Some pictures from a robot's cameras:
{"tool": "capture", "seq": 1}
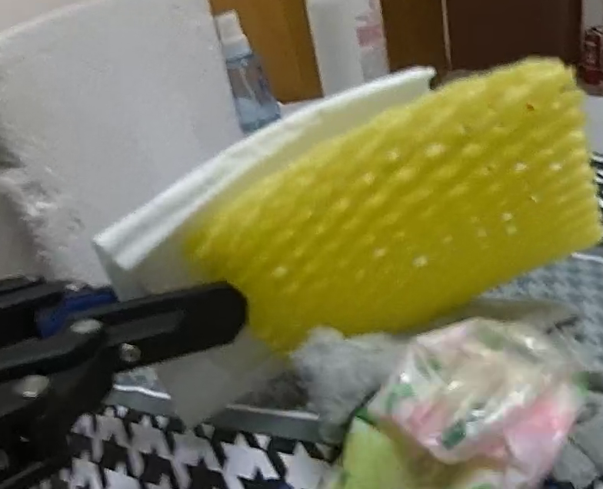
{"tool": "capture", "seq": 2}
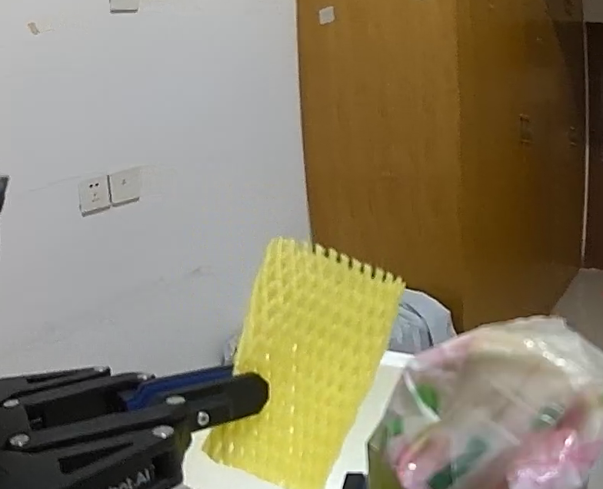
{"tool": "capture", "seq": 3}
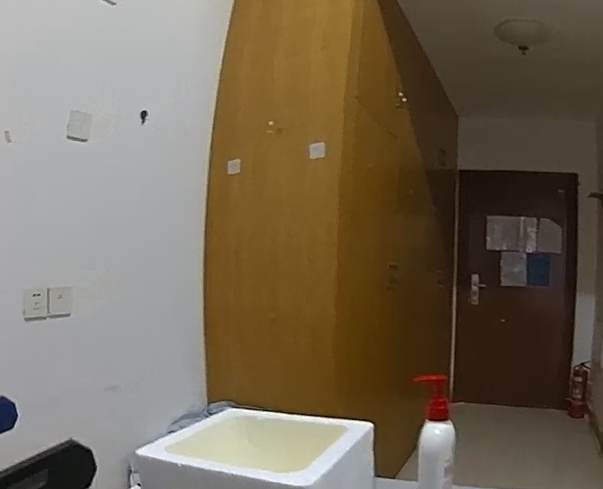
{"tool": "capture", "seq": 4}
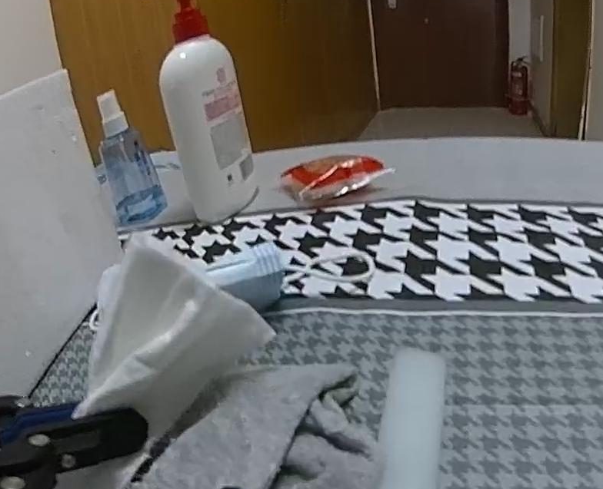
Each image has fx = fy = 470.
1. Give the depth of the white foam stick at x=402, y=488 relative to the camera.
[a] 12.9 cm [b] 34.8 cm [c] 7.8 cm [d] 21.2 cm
[a]
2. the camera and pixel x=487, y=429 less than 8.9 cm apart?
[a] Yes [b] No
[b]
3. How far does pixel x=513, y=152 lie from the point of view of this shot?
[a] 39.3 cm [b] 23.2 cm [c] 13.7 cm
[a]
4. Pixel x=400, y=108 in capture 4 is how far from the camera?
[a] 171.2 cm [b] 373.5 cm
[b]
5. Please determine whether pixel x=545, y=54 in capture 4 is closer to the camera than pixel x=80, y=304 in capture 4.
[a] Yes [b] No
[b]
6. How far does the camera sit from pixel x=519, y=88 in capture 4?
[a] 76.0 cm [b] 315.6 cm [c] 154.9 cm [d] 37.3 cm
[b]
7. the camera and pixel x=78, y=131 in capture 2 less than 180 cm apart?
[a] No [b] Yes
[b]
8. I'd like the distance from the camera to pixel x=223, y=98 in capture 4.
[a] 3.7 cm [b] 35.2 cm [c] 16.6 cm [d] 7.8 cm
[b]
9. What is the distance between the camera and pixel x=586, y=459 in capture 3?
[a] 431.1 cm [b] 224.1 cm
[b]
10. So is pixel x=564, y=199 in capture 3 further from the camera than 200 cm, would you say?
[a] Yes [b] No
[a]
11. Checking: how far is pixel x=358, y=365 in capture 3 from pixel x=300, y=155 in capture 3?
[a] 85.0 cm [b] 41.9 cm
[a]
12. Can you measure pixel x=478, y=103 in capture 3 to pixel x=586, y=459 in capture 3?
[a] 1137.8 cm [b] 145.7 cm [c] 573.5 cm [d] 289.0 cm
[d]
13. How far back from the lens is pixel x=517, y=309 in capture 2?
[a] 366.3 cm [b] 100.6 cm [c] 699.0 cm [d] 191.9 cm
[d]
